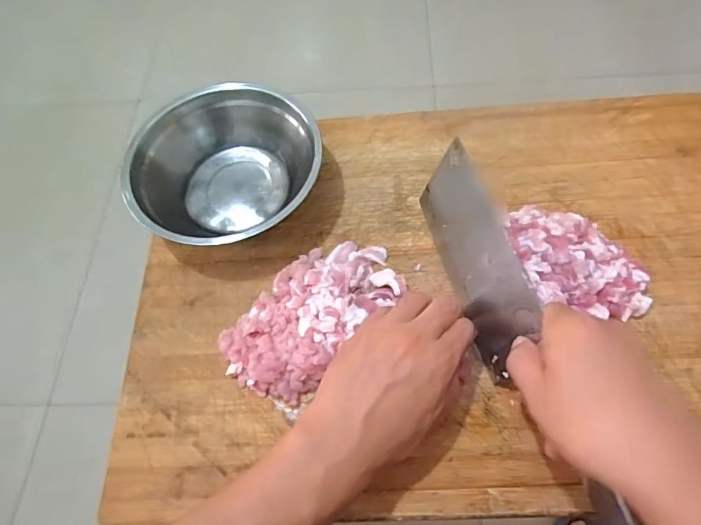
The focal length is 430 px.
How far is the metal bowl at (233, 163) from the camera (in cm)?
42.0
